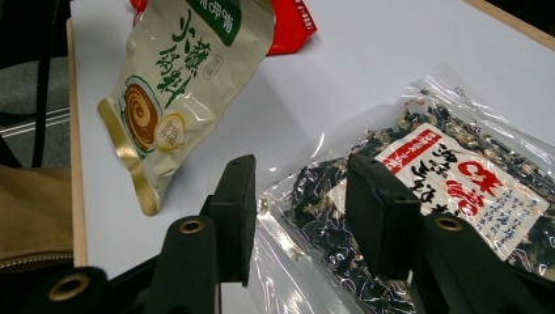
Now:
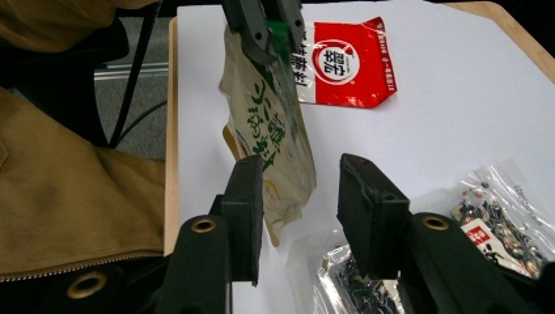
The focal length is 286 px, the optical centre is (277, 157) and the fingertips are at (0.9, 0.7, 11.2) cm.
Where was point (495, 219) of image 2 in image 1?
[443, 120]
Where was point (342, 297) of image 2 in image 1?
[294, 239]
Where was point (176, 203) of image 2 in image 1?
[83, 189]
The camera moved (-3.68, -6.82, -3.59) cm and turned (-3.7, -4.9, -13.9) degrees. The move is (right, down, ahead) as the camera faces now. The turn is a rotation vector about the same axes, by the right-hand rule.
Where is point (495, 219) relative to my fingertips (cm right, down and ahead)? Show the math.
Same point in image 1: (443, 120)
Lens distortion: small
Without the rotation = (443, 120) rotated by (3.7, 4.9, 13.9) degrees = (485, 145)
Shift in y = 145 - 219 = -74 px
Pixels from centre = 145 - 157 = -12 px
Depth = (focal length · move down - pixels from centre · move ahead) / shift = (286 · (-6.82) - (-12) · (-3.59)) / (-74) = (-1950.52 - 43.08) / (-74) = -1993.6 / (-74) = 26.9 cm
Right of the camera ≈ 20.8 cm
Down from the camera ≈ 5.9 cm
From the fingertips = (right, down, depth) - fingertips = (20.8, 5.9, 26.9) - (0.9, 0.7, 11.2) = (19.9, 5.2, 15.7) cm
Would the fingertips close on that exact spot? no
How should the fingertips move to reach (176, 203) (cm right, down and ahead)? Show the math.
Same point in image 1: (83, 189)
Lens distortion: small
Without the rotation = (83, 189) rotated by (3.7, 4.9, 13.9) degrees = (117, 127)
Shift in y = 127 - 203 = -76 px
Pixels from centre = 127 - 157 = -30 px
Depth = (focal length · move down - pixels from centre · move ahead) / shift = (286 · (-6.82) - (-30) · (-3.59)) / (-76) = (-1950.52 - 107.7) / (-76) = -2058.22 / (-76) = 27.1 cm
Right of the camera = (x - centre x) · depth / focal length = (176 - 277) · 27.1 / 286 = -9.6 cm
Down from the camera = (y - centre y) · depth / focal length = (203 - 157) · 27.1 / 286 = 4.4 cm
From the fingertips = (right, down, depth) - fingertips = (-9.6, 4.4, 27.1) - (0.9, 0.7, 11.2) = (-10.5, 3.7, 15.9) cm
Would the fingertips close on that exact spot? no
